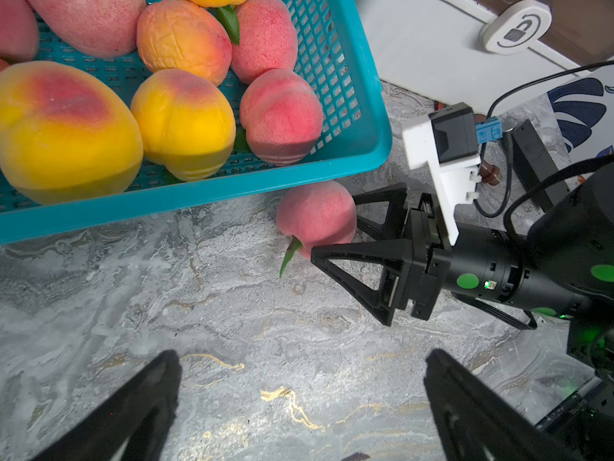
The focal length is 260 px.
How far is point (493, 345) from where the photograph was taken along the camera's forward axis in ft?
1.196

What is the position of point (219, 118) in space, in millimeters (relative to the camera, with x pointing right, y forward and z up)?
(-68, 196, 80)

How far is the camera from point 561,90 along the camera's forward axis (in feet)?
1.885

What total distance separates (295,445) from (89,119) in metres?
0.290

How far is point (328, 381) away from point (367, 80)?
0.888 feet

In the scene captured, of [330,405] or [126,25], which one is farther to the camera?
[330,405]

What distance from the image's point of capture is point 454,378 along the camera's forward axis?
0.260 feet

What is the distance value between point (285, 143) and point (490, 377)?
38.5 cm

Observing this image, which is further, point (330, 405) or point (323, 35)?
point (330, 405)

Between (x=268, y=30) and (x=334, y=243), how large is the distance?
18.7 centimetres

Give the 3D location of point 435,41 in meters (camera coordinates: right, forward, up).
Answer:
(0.146, 0.288, 0.202)

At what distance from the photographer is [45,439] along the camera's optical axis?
7.45 inches

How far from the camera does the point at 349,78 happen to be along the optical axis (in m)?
0.232

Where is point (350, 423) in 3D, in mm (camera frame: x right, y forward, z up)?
(44, 273, -182)

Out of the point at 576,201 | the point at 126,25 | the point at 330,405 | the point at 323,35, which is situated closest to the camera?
the point at 576,201

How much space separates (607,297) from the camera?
18.2 cm

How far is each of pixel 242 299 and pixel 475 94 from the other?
409 mm

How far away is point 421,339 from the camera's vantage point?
1.057 ft

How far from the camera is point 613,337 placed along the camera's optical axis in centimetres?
19.6

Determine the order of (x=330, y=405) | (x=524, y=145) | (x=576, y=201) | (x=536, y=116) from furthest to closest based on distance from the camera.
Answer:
1. (x=536, y=116)
2. (x=524, y=145)
3. (x=330, y=405)
4. (x=576, y=201)

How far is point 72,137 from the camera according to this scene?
135mm

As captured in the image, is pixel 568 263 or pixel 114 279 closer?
pixel 568 263

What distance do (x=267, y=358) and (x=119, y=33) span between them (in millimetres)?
290
